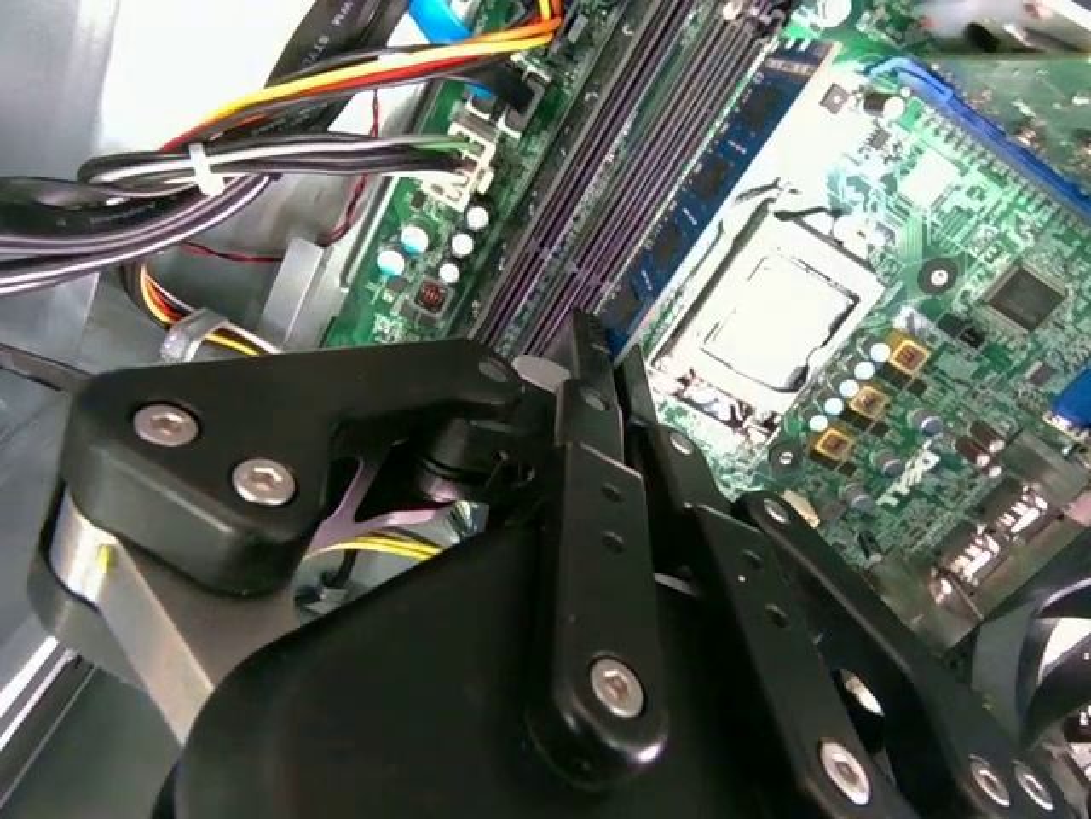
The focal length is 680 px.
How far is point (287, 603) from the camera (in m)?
0.075
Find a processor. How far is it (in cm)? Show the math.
Position in the image: (767, 316)
Edge pixels: (743, 376), (814, 273)
Size in pixels = sqrt((814 - 743)^2 + (376 - 273)^2) = 125 px
True size: about 3.7 cm
Depth = focal length * true size / size in pixels = 680 * 3.7 / 125 = 20.1 cm
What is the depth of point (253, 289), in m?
0.216
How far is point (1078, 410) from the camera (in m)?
0.225
